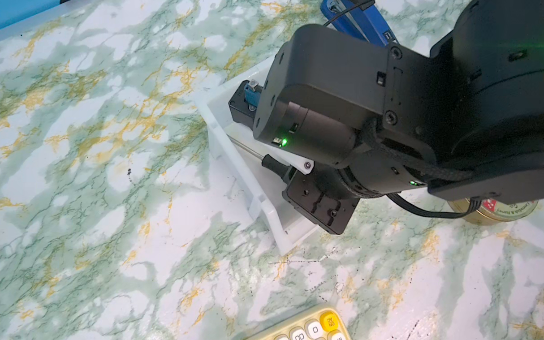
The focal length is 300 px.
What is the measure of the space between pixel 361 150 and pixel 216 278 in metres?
0.232

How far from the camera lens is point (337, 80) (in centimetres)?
15.6

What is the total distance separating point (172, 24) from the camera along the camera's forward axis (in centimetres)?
43.5

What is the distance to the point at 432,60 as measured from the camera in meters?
0.183

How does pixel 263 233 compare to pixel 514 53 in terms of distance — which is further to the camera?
pixel 263 233

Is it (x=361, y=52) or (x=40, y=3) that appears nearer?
(x=361, y=52)

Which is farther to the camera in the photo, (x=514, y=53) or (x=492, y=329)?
(x=492, y=329)

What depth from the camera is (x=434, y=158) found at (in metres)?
0.163

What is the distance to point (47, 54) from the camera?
0.383 meters

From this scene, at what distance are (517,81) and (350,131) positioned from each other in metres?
0.070

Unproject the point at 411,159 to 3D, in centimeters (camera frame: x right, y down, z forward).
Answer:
(7.0, -0.4, 16.4)

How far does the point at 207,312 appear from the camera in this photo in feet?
1.061

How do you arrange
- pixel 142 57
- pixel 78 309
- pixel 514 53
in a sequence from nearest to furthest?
pixel 514 53
pixel 78 309
pixel 142 57

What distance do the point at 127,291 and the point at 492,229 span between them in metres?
0.459

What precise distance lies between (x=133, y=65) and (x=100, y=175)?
151mm

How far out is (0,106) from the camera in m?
0.349

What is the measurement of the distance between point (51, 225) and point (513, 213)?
54.1 centimetres

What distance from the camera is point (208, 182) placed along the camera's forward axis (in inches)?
14.63

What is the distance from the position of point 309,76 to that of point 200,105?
0.193 m

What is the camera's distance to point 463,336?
36.8 cm

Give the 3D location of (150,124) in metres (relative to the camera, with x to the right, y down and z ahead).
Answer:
(-0.159, -0.056, 0.381)

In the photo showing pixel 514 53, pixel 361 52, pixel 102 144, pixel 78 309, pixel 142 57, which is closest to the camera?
pixel 514 53

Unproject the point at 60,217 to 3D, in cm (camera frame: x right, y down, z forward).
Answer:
(-24.8, 5.1, 32.4)
